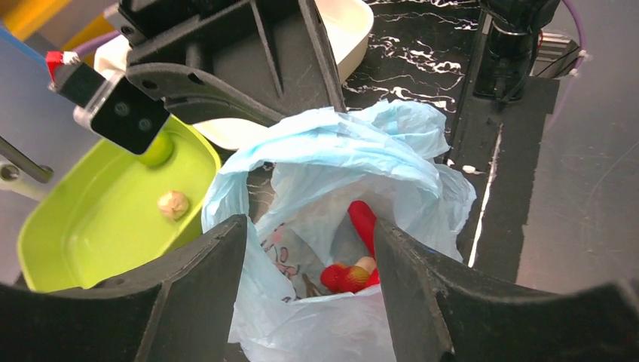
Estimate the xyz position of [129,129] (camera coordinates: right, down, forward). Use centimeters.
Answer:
(-11.8, -3.5, 20.8)

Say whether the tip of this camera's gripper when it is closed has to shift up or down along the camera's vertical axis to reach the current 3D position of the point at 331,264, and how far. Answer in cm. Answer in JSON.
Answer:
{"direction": "down", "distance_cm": 9.2}

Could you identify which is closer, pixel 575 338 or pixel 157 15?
pixel 575 338

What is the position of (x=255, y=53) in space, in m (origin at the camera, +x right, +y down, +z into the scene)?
(-0.028, -0.063, 0.157)

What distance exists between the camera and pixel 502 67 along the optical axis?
1.687 feet

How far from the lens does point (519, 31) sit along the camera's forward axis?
455mm

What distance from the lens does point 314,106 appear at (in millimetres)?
135

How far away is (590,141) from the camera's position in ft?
1.478

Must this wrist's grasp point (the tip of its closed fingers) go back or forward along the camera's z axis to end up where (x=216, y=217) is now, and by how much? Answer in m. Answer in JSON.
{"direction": "back", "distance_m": 0.019}

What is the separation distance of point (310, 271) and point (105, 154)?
451 mm

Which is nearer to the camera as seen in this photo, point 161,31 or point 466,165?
point 161,31

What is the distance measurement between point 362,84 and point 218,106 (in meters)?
0.454

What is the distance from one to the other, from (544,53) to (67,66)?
630 mm

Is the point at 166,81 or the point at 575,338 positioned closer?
the point at 575,338

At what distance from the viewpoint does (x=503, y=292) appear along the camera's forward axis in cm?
6.4

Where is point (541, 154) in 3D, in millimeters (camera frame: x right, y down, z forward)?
(326, -42, 461)

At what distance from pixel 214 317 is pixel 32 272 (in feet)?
2.009

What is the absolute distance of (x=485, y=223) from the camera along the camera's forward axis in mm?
446

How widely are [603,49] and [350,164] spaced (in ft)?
1.998

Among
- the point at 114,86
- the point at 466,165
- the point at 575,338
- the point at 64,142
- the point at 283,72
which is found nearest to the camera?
the point at 575,338

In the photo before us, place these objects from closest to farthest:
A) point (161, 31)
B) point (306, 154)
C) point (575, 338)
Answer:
point (575, 338) < point (306, 154) < point (161, 31)

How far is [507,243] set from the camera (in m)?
0.429

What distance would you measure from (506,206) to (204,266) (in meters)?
0.462

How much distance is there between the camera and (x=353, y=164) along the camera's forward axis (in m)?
0.118

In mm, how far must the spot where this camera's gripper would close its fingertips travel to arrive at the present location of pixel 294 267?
352

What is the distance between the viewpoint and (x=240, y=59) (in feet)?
0.523

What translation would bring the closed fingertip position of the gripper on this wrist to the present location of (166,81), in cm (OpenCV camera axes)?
(-7.3, -7.0, 1.6)
